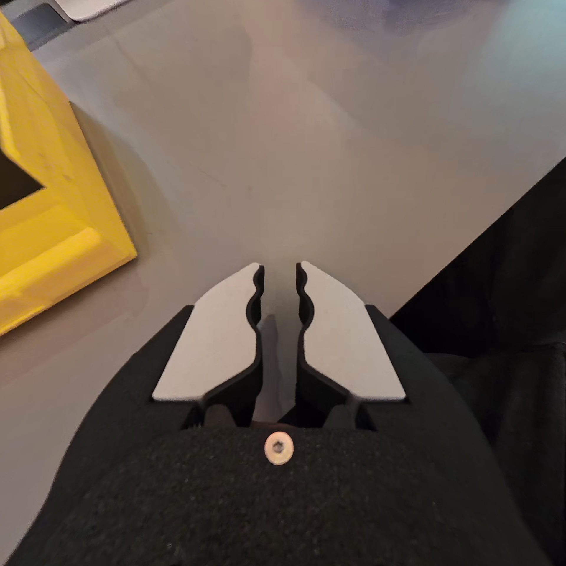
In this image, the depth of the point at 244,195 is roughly 8.4 in.
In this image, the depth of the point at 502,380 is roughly 8.4 in.
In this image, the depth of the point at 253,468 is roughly 1.8 in.
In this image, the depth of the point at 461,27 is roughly 10.1 in.
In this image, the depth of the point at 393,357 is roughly 2.9 in.
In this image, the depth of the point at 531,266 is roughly 9.7 in.
